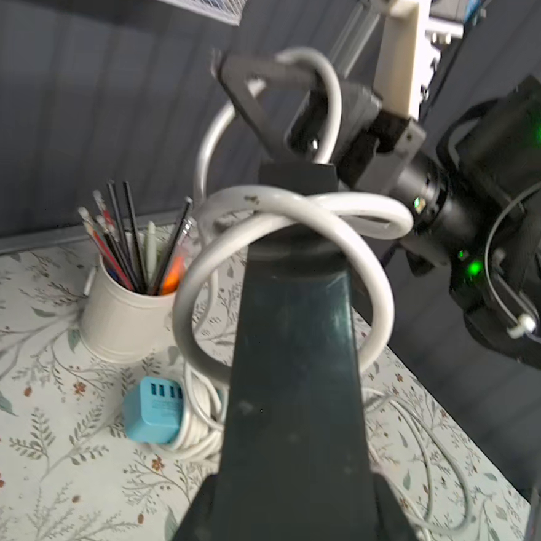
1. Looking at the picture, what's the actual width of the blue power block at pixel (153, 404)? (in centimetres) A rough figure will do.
6 cm.
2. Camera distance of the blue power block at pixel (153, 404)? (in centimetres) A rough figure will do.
40 cm.
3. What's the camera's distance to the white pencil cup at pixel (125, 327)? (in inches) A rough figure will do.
18 in.
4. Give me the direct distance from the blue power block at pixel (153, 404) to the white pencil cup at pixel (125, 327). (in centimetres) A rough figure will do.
9 cm.
